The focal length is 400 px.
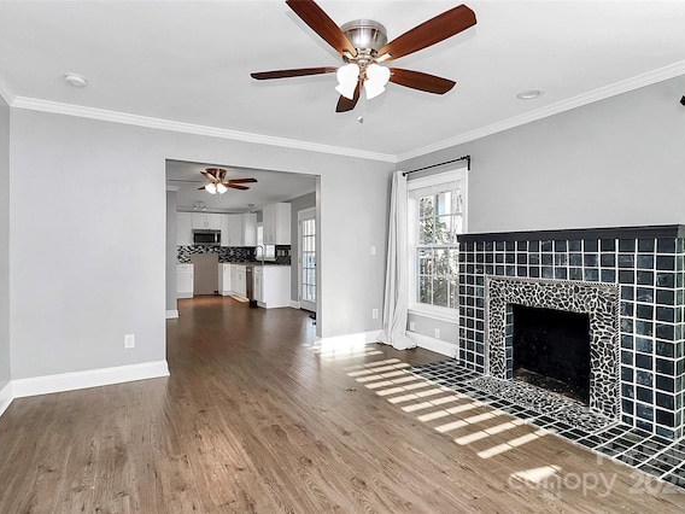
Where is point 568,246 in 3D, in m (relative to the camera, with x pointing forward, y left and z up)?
(3.32, -1.86, 0.08)

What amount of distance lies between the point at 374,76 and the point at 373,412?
2379 millimetres

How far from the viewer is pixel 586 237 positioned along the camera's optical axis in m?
3.18

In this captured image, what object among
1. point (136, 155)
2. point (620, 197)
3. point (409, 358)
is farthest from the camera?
point (409, 358)

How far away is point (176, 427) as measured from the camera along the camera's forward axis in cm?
280

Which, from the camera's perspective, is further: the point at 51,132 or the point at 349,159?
the point at 349,159

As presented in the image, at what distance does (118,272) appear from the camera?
3744 mm

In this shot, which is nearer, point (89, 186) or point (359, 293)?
point (89, 186)

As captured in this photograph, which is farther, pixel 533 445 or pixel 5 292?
pixel 5 292

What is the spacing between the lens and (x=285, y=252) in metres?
9.48

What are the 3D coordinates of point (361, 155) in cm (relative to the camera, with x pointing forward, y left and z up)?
(524, -24, 134)

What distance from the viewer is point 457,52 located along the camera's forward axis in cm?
264

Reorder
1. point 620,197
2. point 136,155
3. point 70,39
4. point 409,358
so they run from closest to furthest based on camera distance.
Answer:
point 70,39
point 620,197
point 136,155
point 409,358

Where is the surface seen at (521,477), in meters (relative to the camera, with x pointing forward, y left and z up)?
(2.23, -0.99, -1.22)

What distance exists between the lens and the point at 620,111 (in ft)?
10.3

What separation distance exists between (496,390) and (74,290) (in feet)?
12.7

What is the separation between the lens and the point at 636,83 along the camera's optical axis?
9.83 feet

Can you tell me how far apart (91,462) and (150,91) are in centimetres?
270

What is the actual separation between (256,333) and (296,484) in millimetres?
3954

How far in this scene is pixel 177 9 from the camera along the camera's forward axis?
212cm

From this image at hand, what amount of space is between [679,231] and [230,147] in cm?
394

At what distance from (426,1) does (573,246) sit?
2258 mm

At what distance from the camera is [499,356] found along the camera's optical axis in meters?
3.86
